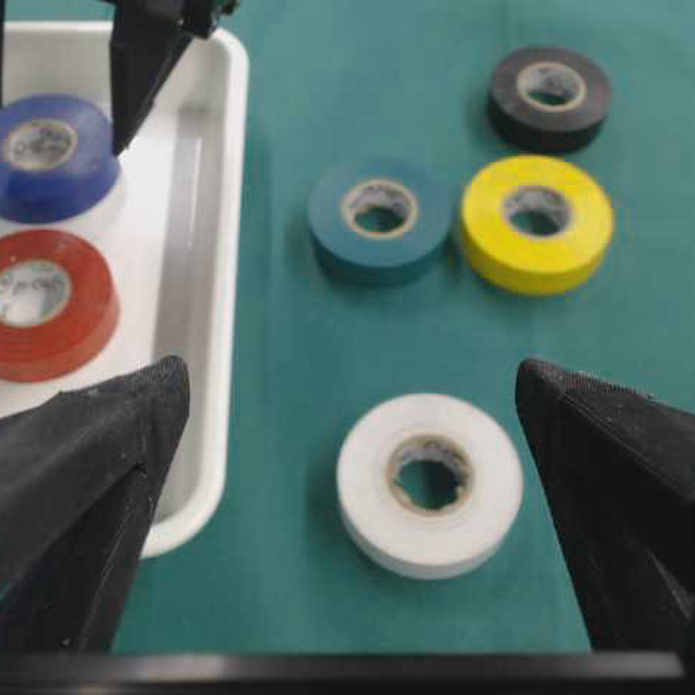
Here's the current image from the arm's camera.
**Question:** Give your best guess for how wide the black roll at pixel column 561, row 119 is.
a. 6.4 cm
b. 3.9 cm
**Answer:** a

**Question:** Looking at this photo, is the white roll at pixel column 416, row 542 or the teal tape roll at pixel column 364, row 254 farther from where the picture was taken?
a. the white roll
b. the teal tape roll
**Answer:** b

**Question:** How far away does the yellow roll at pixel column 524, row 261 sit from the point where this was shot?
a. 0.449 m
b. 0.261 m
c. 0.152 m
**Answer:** a

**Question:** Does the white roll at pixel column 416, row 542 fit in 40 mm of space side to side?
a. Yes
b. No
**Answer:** b

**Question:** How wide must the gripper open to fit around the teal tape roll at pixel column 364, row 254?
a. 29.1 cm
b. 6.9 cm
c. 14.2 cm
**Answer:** b

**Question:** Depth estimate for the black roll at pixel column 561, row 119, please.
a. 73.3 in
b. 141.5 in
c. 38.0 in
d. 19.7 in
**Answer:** d

